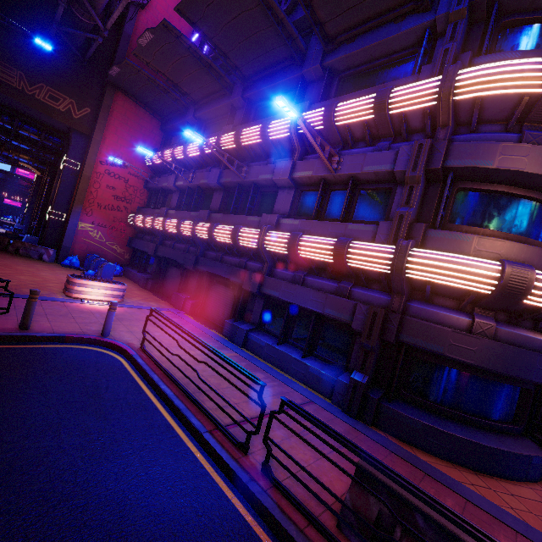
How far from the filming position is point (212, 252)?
13930mm

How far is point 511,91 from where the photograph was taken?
630 cm

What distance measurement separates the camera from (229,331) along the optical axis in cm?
1147

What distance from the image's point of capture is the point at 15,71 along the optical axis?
16531mm

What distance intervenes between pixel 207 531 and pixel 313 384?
5.46 meters

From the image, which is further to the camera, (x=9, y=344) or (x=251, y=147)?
(x=251, y=147)

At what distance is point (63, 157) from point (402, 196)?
79.9ft

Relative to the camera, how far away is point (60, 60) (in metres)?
18.0

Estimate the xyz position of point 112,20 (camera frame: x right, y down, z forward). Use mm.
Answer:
(-8560, -13491, 14609)

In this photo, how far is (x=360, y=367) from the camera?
741 centimetres

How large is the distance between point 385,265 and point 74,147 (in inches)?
892

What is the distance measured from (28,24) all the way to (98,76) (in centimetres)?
397

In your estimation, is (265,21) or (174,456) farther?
(265,21)

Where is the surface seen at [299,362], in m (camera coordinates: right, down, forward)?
(0.93, 2.99, 8.91)

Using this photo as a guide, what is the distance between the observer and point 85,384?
227 inches

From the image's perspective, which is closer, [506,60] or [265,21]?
[506,60]

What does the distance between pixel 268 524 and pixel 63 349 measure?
6.48 m

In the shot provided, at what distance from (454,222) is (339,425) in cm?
621

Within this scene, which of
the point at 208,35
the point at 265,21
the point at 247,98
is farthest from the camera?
the point at 247,98

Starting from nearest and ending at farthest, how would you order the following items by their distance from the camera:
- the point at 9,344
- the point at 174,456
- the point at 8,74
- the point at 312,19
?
the point at 174,456, the point at 9,344, the point at 312,19, the point at 8,74

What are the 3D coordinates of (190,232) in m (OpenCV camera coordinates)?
(-4.13, -1.99, 13.98)

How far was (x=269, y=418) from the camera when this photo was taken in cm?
445

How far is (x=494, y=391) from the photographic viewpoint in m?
6.97
